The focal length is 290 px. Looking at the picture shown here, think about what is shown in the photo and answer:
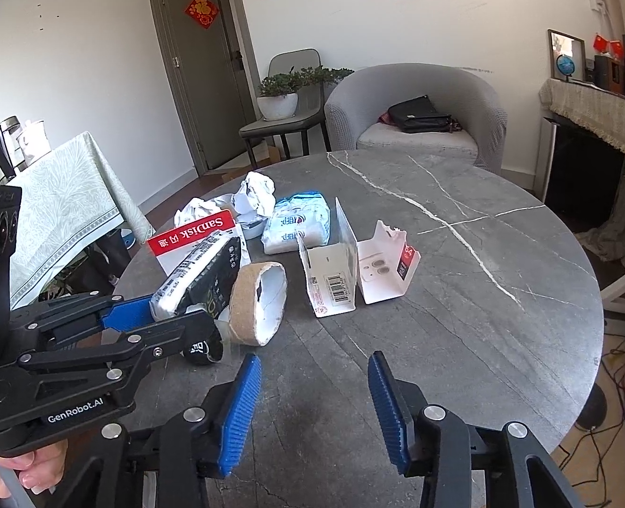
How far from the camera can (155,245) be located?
0.710 ft

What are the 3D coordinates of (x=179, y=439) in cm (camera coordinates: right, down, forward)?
(-3.6, 4.8, 5.9)

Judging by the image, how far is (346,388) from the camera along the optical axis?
13.9 centimetres

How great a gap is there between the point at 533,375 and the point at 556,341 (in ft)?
0.11

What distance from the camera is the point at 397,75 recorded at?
4.082 ft

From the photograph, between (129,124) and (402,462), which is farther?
(129,124)

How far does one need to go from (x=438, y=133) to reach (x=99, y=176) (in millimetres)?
1213

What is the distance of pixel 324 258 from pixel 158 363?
5.89 inches

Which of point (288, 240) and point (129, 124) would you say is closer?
point (288, 240)

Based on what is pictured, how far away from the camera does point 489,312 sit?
0.16 m

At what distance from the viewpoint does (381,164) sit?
388mm

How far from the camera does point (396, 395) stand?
0.08 meters

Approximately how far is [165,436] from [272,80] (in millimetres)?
1553

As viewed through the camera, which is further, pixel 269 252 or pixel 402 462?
pixel 269 252

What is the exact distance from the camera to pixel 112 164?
1.67 m

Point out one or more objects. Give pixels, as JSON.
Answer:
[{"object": "cloth-covered side table", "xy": [63, 210]}]

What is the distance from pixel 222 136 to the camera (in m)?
2.50

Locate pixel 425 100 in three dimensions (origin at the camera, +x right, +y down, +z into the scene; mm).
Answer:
(557, -785, 1232)
